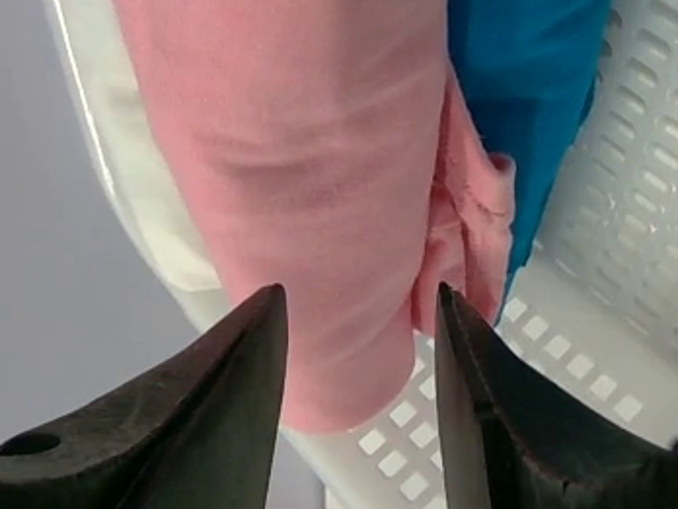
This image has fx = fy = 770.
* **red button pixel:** not in view
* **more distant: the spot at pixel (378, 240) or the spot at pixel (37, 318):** the spot at pixel (37, 318)
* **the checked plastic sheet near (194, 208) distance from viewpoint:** no checked plastic sheet in this image
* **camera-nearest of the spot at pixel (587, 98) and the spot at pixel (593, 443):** the spot at pixel (593, 443)
